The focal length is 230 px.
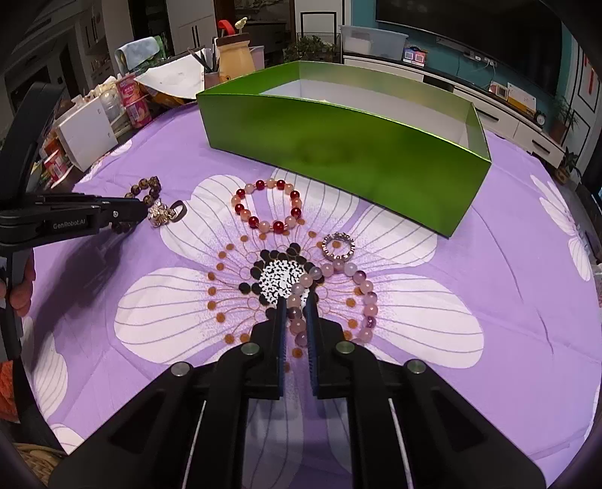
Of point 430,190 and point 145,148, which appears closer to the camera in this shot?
point 430,190

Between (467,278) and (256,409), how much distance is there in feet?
0.527

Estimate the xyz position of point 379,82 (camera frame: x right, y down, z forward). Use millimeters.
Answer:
(117, -230, 255)

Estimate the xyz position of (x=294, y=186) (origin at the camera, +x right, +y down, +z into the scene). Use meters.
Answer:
(-0.003, -0.051, 0.198)

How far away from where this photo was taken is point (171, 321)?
0.126 metres

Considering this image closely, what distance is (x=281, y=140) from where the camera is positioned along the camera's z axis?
186mm

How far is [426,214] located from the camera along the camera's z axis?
0.507 feet

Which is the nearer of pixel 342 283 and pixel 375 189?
pixel 342 283

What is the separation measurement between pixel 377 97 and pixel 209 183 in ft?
0.863

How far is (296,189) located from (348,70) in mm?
235

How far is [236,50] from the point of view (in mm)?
288

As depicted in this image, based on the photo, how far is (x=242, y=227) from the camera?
0.562ft

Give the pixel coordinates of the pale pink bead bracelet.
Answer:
(364, 287)

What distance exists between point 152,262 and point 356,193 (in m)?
0.173

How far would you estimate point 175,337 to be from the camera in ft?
0.392

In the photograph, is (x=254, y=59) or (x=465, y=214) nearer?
(x=465, y=214)

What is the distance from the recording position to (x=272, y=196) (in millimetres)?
190

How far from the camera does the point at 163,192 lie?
205mm
